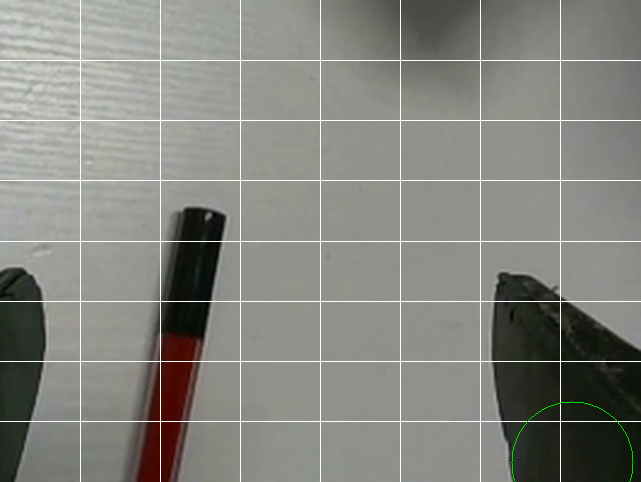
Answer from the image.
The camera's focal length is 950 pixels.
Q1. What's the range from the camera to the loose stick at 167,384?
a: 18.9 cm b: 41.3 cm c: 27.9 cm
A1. c

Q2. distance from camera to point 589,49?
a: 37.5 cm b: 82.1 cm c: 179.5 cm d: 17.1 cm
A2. a

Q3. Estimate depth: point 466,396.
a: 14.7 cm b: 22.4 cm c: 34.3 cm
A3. c

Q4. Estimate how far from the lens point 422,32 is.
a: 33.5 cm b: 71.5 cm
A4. a

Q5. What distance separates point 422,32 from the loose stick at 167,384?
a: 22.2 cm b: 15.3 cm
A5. b

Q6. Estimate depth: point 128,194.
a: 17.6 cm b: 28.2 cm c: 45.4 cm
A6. b

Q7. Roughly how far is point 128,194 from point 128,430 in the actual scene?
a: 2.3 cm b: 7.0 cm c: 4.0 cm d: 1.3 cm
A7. b

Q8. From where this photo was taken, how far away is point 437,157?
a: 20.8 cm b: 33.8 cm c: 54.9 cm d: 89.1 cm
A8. b

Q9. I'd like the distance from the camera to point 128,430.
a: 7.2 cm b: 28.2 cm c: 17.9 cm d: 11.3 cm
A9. b

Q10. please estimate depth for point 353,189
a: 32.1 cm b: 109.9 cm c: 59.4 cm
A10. a

